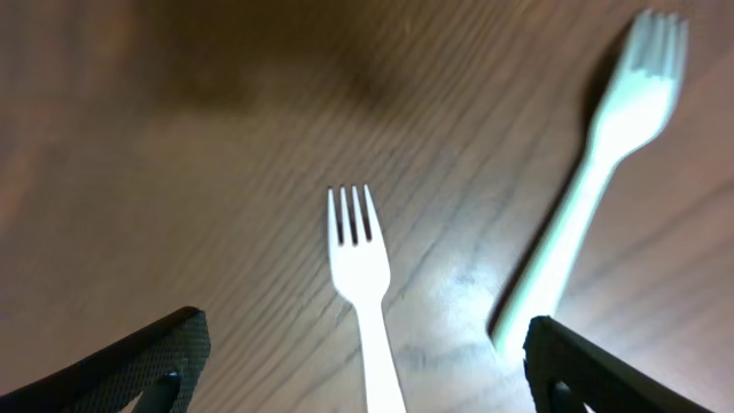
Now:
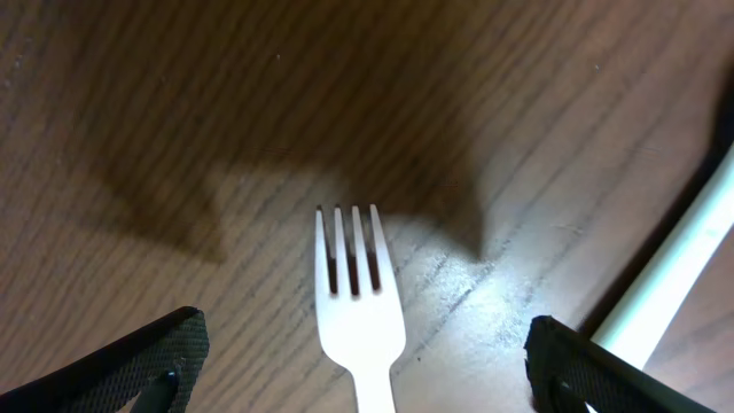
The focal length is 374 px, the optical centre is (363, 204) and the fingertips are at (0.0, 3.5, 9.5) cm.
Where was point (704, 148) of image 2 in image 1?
[576, 142]
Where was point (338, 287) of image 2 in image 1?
[343, 239]
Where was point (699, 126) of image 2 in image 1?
[571, 128]
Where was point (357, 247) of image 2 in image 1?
[356, 213]
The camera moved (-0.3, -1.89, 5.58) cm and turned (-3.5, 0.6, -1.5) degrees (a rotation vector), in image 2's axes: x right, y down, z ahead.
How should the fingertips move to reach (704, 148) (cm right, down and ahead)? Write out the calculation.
Match in image 1: (576, 142)
Lens distortion: small
With the camera's turn undone = (576, 142) rotated by (3.5, -0.6, 1.5) degrees = (575, 124)
Parallax in x = 575 - 704 = -129 px
Pixels from centre = 575 - 363 = 212 px
Depth = (focal length * move right - pixels from centre * move ahead) / parallax = (374 * (-0.3) - 212 * 5.58) / (-129) = (-112.2 - 1182.96) / (-129) = -1295.16 / (-129) = 10.0 cm
Right of the camera: about 9.3 cm
Down from the camera: about -1.5 cm
Offset = (right, down, depth) - fingertips = (9.3, -1.5, 10.0) - (0.0, 3.5, 9.5) = (9.3, -5.0, 0.5) cm
Between the fingers? no
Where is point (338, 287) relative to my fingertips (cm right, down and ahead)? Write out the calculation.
Match in image 1: (343, 239)
Lens distortion: small
With the camera's turn undone = (343, 239) rotated by (3.5, -0.6, 1.5) degrees = (339, 215)
Parallax in y = 215 - 287 = -72 px
Pixels from centre = 215 - 204 = 11 px
Depth = (focal length * move down - pixels from centre * move ahead) / parallax = (374 * (-1.89) - 11 * 5.58) / (-72) = (-706.86 - 61.38) / (-72) = -768.24 / (-72) = 10.7 cm
Right of the camera = (x - centre x) * depth / focal length = (338 - 363) * 10.7 / 374 = -0.7 cm
Down from the camera = (y - centre y) * depth / focal length = (287 - 204) * 10.7 / 374 = 2.4 cm
Offset = (right, down, depth) - fingertips = (-0.7, 2.4, 10.7) - (0.0, 3.5, 9.5) = (-0.7, -1.1, 1.2) cm
Between the fingers? no
